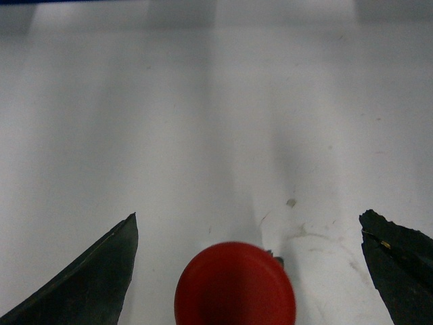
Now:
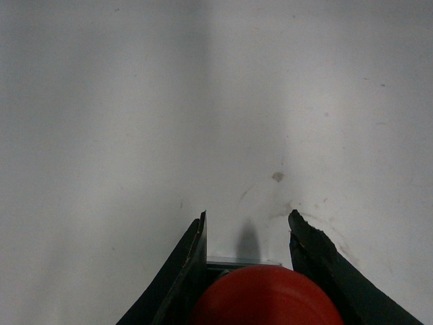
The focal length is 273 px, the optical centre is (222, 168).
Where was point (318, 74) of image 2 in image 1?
[321, 112]
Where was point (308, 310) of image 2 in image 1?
on the gripper
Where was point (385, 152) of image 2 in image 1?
[385, 177]
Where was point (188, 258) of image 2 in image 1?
on the gripper
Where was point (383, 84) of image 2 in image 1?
[378, 119]
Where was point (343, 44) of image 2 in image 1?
[341, 86]
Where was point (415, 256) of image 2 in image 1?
hidden
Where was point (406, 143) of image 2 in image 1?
[403, 169]
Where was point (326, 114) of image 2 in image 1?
[330, 147]
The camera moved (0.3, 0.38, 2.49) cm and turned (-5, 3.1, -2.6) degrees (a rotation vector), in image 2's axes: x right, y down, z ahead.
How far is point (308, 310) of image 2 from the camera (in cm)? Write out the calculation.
In image 1: it moves with the camera, so can't triangulate
Depth by eye: about 6.3 cm
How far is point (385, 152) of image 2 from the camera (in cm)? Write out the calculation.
In image 1: (385, 177)
Lens distortion: small
Corrected for the turn = (385, 177) rotated by (5, -3.1, 2.6) degrees = (366, 160)
Parallax in x = 366 - 385 = -19 px
Pixels from centre = 366 - 222 = 144 px
Depth = (focal length * move right - pixels from centre * move ahead) / parallax = (273 * 0.3 - 144 * 2.49) / (-19) = (81.9 - 358.56) / (-19) = -276.66 / (-19) = 14.6 cm
